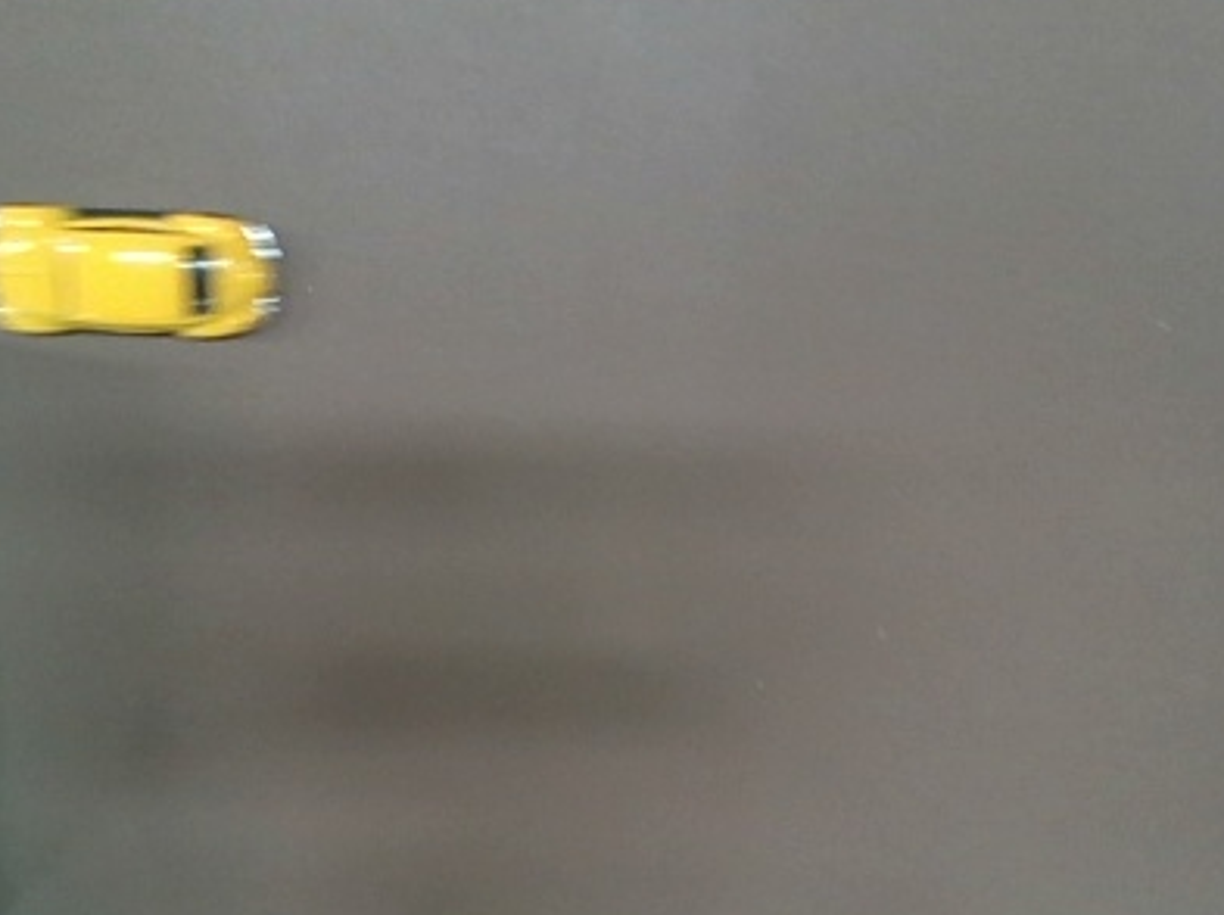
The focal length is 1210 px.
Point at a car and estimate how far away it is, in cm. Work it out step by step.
Position in the image: (54, 269)
Edge pixels: (121, 332), (125, 214)
Size in the image = √((125 − 121)² + (332 − 214)²) = 118 px
Real size ≈ 4.5 cm
Depth = focal length × real size / size in the image = 1210 × 4.5 / 118 = 46.1 cm
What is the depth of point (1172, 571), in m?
0.53
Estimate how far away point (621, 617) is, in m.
0.53
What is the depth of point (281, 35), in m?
0.45
